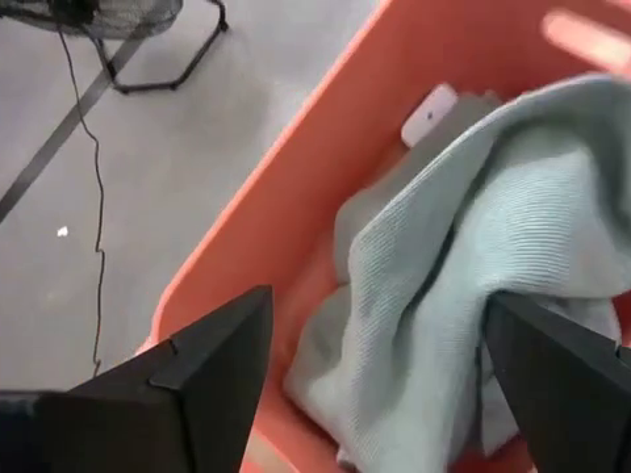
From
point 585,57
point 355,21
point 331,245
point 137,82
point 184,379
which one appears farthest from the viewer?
point 137,82

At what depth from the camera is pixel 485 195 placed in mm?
133

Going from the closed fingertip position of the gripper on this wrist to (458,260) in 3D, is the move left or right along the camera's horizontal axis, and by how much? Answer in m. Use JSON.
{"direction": "right", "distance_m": 0.029}

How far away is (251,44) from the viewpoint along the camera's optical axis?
140.5cm

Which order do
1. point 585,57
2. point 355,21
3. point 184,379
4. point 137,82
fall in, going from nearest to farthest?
point 184,379, point 585,57, point 355,21, point 137,82

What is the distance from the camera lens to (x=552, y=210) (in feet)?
0.384

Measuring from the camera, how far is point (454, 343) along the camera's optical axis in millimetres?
129

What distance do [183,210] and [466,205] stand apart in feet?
4.266

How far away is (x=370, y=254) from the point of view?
139 millimetres

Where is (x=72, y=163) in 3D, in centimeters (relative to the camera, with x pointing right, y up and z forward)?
(-85.5, 25.8, 155.1)

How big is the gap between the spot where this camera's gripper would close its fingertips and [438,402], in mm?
50

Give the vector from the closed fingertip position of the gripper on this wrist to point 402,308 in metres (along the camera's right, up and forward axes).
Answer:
(0.014, -0.005, 0.037)

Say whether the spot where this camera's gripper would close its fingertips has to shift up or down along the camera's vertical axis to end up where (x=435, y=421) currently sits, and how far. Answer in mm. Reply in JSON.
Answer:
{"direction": "down", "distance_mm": 41}

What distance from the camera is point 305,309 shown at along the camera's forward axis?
0.219m

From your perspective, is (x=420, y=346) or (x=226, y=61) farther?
(x=226, y=61)

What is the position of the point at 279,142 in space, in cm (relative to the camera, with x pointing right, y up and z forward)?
(-1.2, 3.3, 15.1)

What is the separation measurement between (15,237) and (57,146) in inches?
14.06

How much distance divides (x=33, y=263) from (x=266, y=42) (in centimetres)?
109.4

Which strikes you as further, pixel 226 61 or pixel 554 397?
pixel 226 61

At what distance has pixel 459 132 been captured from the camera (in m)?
0.198

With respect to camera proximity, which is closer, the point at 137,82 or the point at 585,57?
the point at 585,57

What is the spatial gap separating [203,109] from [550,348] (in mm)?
1465

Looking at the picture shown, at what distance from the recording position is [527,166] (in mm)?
129

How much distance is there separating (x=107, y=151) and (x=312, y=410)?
155.1 centimetres

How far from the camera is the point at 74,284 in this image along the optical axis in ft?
4.695

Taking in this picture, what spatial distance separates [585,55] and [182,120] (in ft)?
4.665

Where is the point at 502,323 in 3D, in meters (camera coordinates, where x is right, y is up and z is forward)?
(0.042, -0.019, 0.092)
